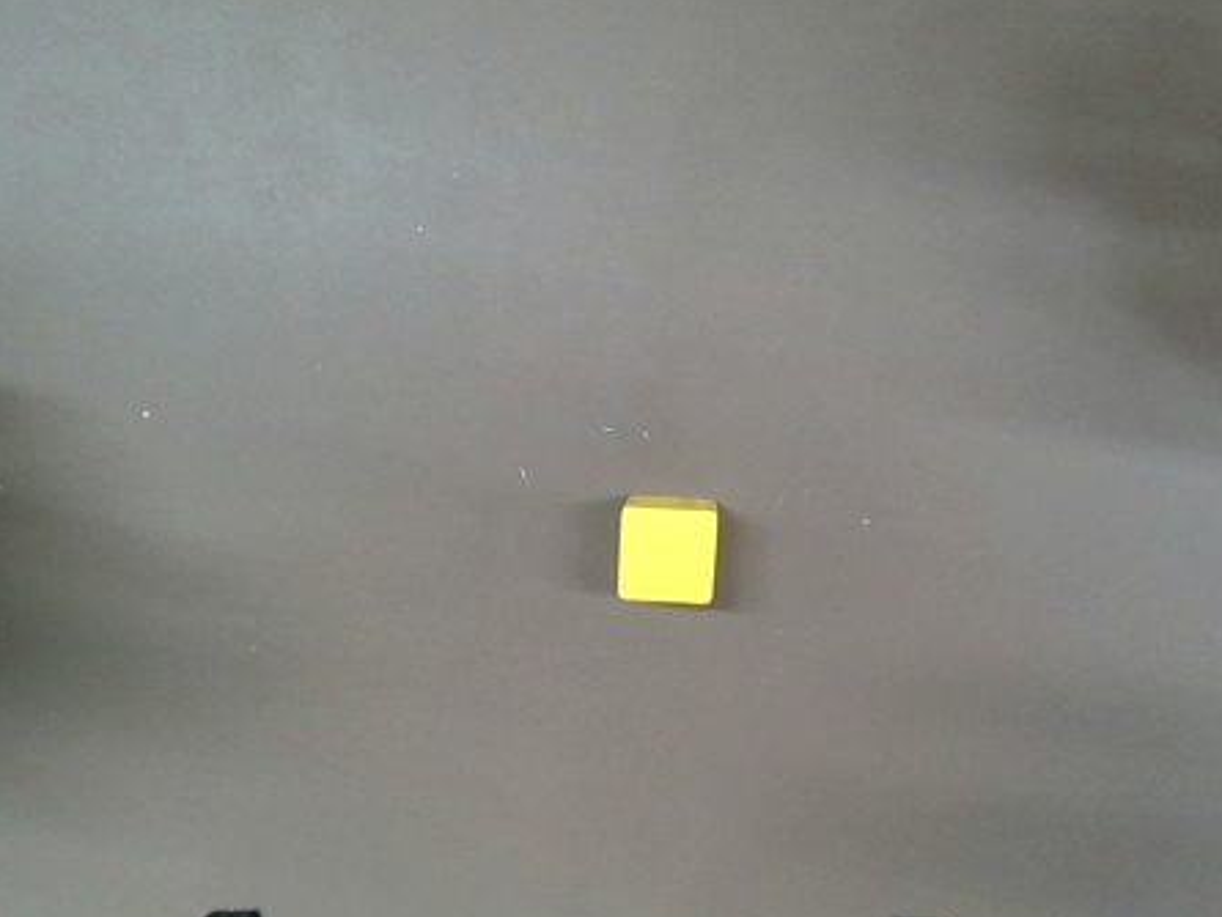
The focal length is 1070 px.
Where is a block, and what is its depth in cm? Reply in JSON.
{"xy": [668, 547], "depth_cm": 55.0}
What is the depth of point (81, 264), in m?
0.591
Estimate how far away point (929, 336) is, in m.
0.572
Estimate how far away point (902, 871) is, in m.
0.630
